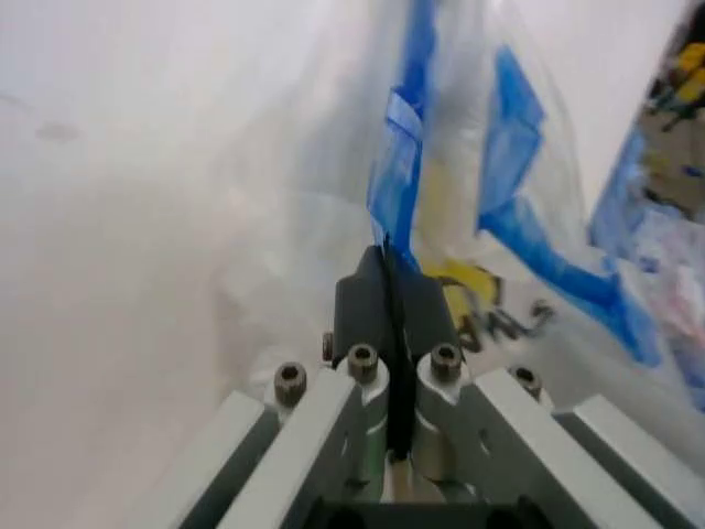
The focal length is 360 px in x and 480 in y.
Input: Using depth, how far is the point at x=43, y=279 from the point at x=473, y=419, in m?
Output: 0.257
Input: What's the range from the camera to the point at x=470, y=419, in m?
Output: 0.075
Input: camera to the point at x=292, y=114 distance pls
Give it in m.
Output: 0.249
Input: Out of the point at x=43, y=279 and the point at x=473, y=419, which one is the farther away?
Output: point at x=43, y=279
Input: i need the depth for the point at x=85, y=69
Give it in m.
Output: 0.186
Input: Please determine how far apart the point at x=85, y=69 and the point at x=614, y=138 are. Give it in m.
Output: 0.682
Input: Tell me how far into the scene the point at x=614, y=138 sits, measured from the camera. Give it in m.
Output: 0.568
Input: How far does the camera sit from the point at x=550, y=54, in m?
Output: 0.389
